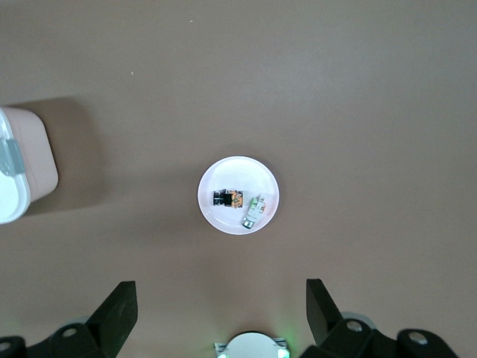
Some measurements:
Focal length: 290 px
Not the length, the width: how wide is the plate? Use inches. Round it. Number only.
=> 7
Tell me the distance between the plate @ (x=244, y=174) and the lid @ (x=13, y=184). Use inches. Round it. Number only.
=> 17
